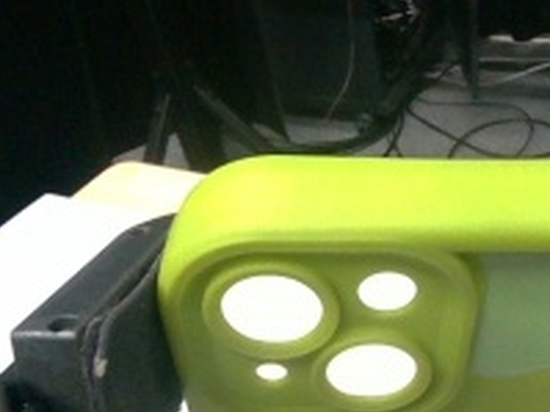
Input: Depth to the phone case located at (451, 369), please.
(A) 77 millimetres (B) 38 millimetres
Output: A
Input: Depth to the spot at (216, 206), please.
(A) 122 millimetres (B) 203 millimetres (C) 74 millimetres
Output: C
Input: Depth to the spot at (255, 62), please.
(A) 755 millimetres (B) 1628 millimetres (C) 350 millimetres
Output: B
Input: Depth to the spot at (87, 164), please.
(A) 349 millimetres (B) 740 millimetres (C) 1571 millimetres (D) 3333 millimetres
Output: C
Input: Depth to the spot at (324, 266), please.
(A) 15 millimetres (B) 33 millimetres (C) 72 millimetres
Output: C
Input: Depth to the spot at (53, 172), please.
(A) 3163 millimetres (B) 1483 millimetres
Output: B
